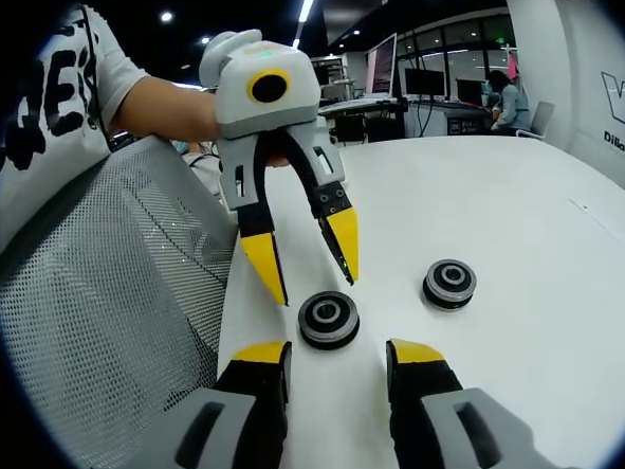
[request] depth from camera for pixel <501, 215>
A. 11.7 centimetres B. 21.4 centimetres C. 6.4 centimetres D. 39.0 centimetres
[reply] B
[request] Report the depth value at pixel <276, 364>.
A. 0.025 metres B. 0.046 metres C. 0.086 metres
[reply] C
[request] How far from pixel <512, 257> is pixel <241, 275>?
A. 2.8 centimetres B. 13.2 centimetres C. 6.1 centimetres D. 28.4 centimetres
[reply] D
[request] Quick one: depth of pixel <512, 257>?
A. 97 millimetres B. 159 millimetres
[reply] B
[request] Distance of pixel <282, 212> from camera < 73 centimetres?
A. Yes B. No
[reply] A
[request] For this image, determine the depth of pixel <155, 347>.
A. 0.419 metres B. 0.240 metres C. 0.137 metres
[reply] C
